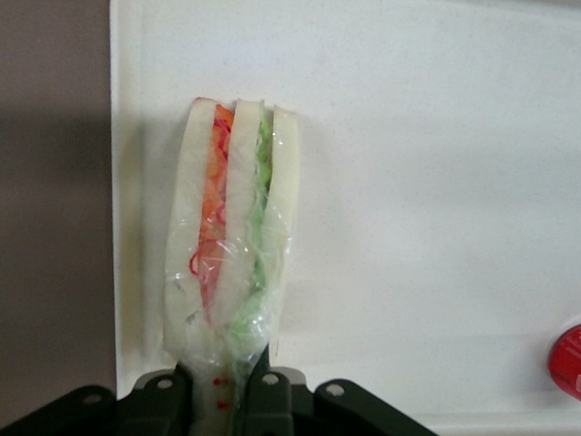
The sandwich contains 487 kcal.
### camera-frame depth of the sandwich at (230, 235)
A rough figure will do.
13 cm

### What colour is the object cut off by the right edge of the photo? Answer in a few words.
Red

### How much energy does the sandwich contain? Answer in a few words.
487 kcal

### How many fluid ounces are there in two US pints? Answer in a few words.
32 fluid ounces

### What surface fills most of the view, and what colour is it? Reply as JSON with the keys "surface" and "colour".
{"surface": "tray", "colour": "white"}

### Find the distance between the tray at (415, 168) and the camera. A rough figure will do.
21 cm

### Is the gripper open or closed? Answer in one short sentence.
The gripper is closed, pinching what is between its fingers.

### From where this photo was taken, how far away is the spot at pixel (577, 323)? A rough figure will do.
25 cm

